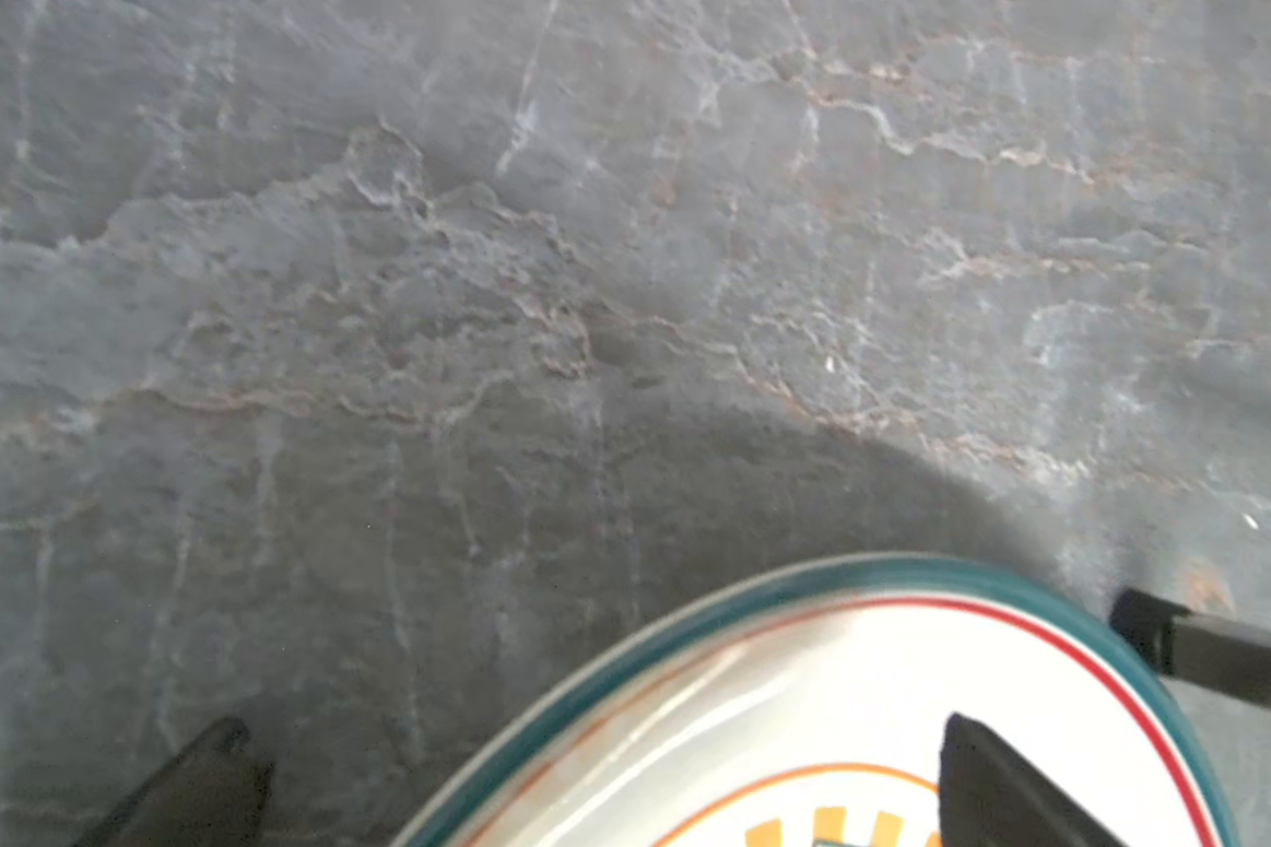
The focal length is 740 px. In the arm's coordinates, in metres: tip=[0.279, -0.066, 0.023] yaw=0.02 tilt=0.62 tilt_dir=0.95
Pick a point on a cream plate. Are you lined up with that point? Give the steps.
Cream plate: pixel (692, 821)
Where the gripper would land if it went straight down: (564, 717)
Gap right in the picture: about 0.021 m
Gap up in the picture: about -0.018 m
Picture right, in the arm's axes = (cos(yaw), sin(yaw)) = (cos(0.02), sin(0.02)) = (1.000, 0.020)
Picture up, in the arm's axes = (-sin(yaw), cos(yaw)) = (-0.020, 1.000)
Move = gap right * picture right + gap up * picture up = 0.021 * (1.000, 0.020) + (-0.018) * (-0.020, 1.000) = (0.021, -0.018) m
New position = tip + move = (0.279, -0.066) + (0.021, -0.018) = (0.300, -0.084) m
Length of the move = sqrt(0.021^2 + (-0.018)^2) = 0.028 m
Lined up (within 0.02 m)? 0.028 >= 0.02, so no
